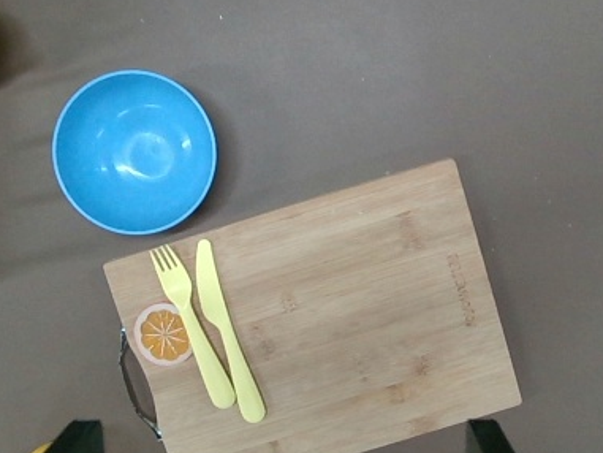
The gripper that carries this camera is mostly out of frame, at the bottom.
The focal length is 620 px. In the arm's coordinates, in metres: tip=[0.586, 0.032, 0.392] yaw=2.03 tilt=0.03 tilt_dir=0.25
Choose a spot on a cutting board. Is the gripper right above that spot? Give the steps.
Cutting board: at (360, 290)
Spot straight below the gripper: (316, 222)
Offset right in the image ≈ 0.038 m
Offset up in the image ≈ -0.061 m
Image right, in the arm's axes = (cos(yaw), sin(yaw)) = (cos(2.03), sin(2.03)) = (-0.443, 0.896)
Image up, in the arm's axes = (-sin(yaw), cos(yaw)) = (-0.896, -0.443)
Move = offset right · image right + offset up · image up = 0.038 · (-0.443, 0.896) + (-0.061) · (-0.896, -0.443) = (0.038, 0.061) m
New position = tip + move = (0.586, 0.032) + (0.038, 0.061) = (0.624, 0.093) m
Length of the move = √(0.038² + 0.061²) = 0.072 m
Lined up (within 0.02 m)? 0.072 ≥ 0.02, so no
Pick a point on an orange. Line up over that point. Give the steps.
Orange: at (163, 341)
Spot straight below the gripper: (316, 222)
Offset right in the image ≈ -0.140 m
Offset up in the image ≈ -0.103 m
Image right, in the arm's axes = (cos(yaw), sin(yaw)) = (cos(2.03), sin(2.03)) = (-0.443, 0.896)
Image up, in the arm's axes = (-sin(yaw), cos(yaw)) = (-0.896, -0.443)
Move = offset right · image right + offset up · image up = -0.140 · (-0.443, 0.896) + (-0.103) · (-0.896, -0.443) = (0.154, -0.080) m
New position = tip + move = (0.586, 0.032) + (0.154, -0.080) = (0.740, -0.048) m
Length of the move = √(0.154² + (-0.080)²) = 0.174 m
Lined up before the move (within 0.02 m)? 0.174 ≥ 0.02, so no
